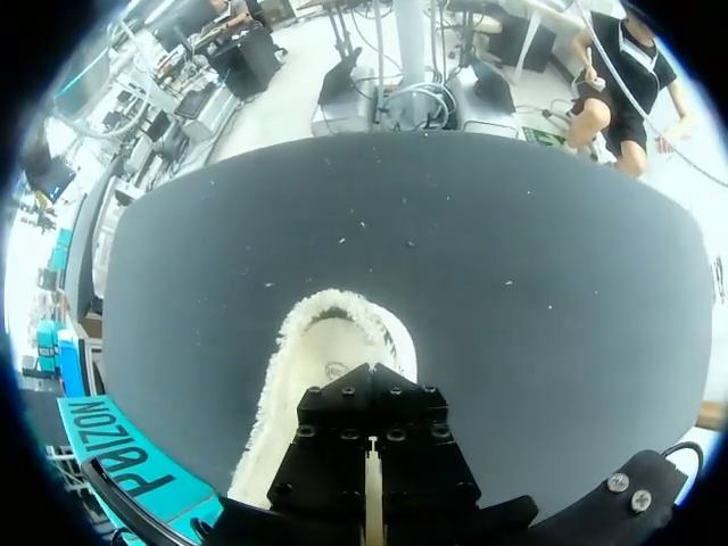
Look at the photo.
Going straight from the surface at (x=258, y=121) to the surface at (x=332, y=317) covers 1742 millimetres.
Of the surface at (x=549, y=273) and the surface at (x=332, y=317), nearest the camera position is the surface at (x=332, y=317).
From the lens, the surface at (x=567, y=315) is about 132 millimetres away.
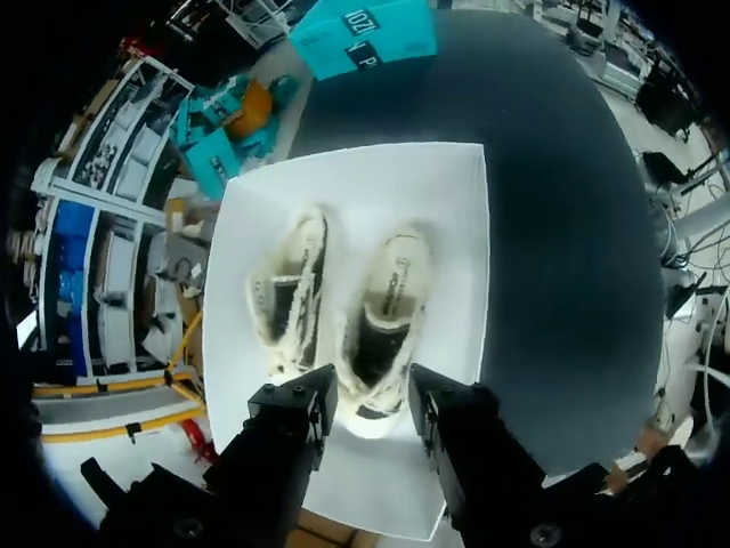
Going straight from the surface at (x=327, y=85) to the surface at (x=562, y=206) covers 531 millimetres.
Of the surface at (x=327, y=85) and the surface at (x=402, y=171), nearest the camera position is the surface at (x=402, y=171).
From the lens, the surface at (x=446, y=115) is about 315 millimetres away.
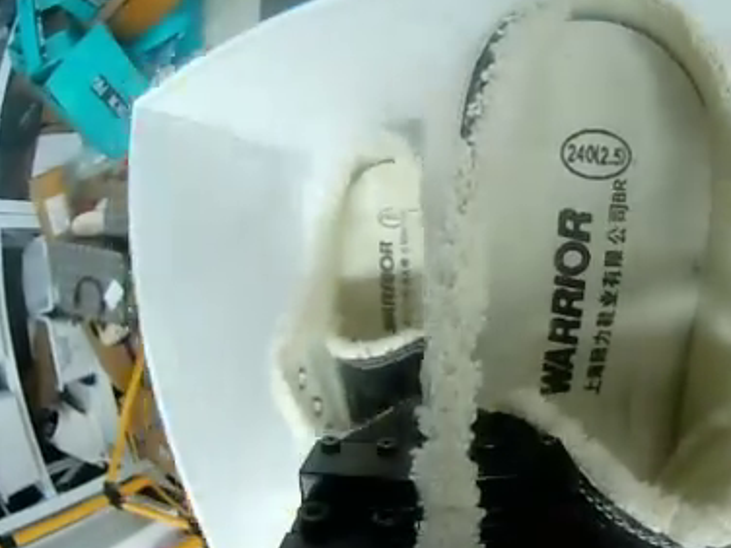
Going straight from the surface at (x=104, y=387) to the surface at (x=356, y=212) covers 1980 millimetres.
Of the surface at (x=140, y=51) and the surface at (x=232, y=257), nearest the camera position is the surface at (x=232, y=257).
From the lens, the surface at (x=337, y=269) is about 229 millimetres away.
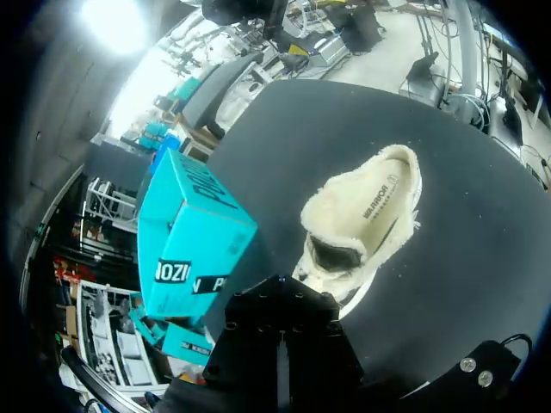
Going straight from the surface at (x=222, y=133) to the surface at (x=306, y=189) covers 1035 millimetres.
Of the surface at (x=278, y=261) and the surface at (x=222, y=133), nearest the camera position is the surface at (x=278, y=261).
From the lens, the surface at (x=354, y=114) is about 293 millimetres away.
